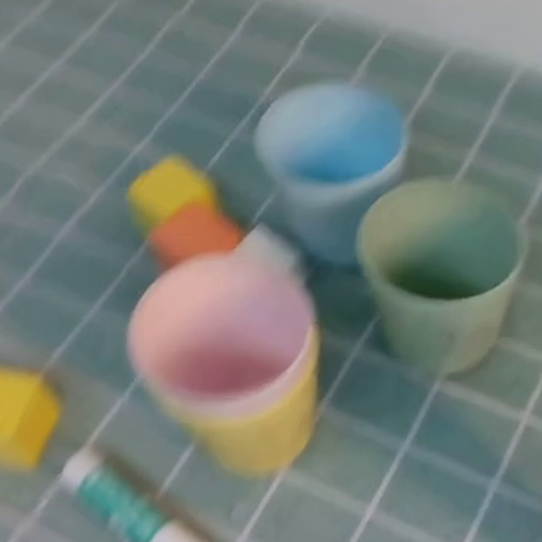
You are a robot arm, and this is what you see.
> How far should the jaws open to grab the green cup located at 439,246? (Unit: centimetres)
7.7 cm.
